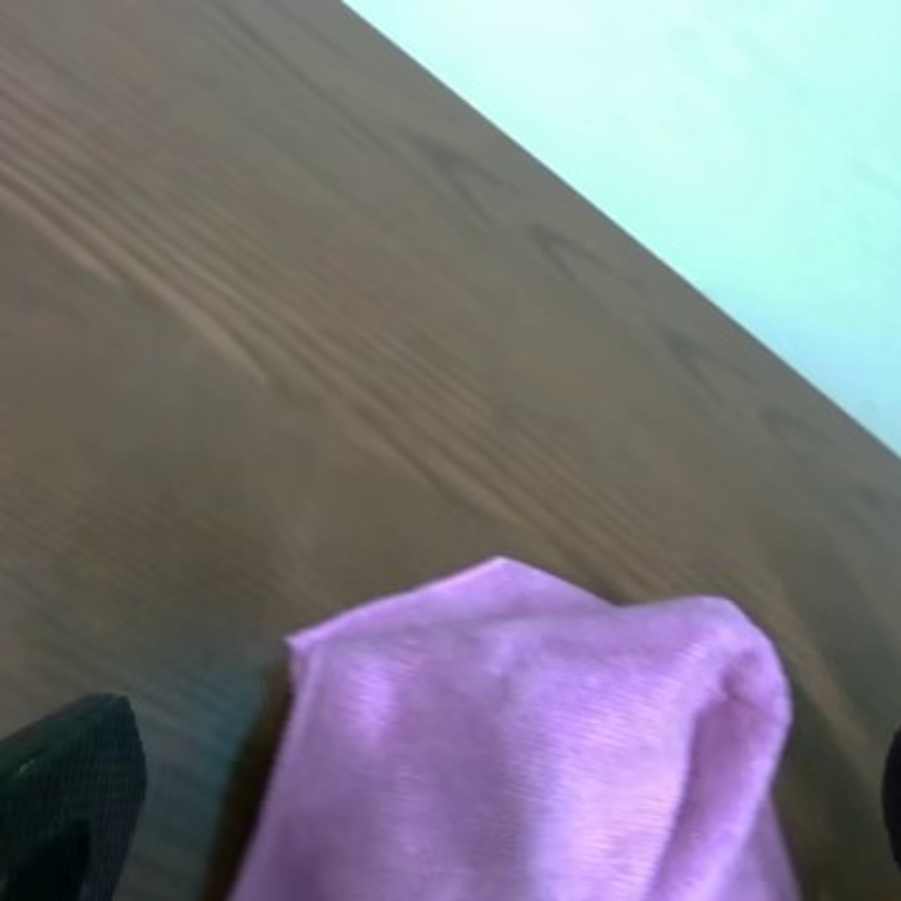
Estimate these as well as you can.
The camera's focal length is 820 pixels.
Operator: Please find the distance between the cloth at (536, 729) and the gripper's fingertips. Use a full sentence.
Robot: The Euclidean distance from the gripper fingertips to the cloth at (536, 729) is 12.6 cm.
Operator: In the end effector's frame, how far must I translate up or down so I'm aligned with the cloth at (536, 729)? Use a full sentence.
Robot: For the arm to point straight at the cloth at (536, 729), its up/down shift in gripper coordinates is 8.8 cm down.
